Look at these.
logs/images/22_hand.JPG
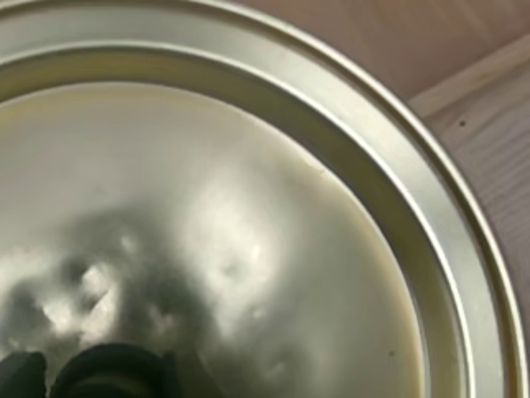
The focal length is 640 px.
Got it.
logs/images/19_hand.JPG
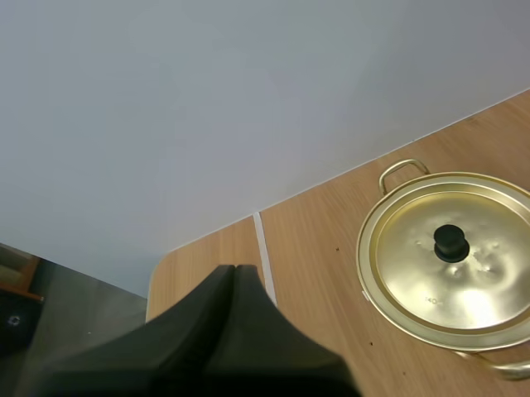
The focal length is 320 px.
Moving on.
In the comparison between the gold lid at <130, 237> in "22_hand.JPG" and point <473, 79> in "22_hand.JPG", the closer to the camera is the gold lid at <130, 237> in "22_hand.JPG".
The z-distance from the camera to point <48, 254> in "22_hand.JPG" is 14.4 centimetres.
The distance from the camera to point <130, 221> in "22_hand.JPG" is 14.8 centimetres.
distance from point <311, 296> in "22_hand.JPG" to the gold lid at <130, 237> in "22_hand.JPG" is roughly 4.4 centimetres
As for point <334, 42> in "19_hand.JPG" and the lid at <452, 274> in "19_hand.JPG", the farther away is point <334, 42> in "19_hand.JPG".
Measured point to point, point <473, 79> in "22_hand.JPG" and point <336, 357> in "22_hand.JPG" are 13.2 centimetres apart.
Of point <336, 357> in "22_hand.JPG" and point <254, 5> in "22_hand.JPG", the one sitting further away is point <254, 5> in "22_hand.JPG".
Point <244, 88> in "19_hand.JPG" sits 36.0 centimetres from the camera.
